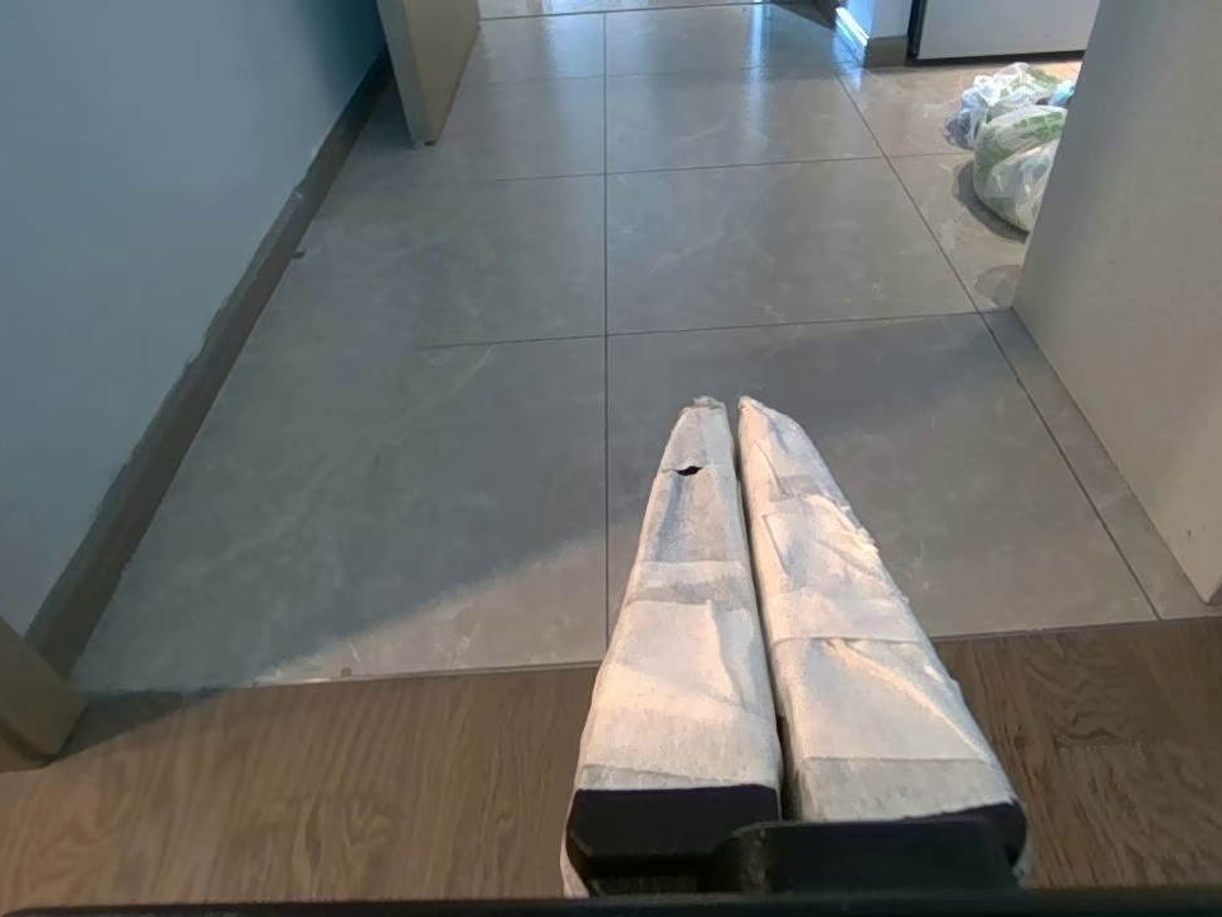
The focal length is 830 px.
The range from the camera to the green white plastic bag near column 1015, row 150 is 152.3 cm.
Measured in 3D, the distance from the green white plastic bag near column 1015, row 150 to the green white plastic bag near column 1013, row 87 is 35.2 cm.
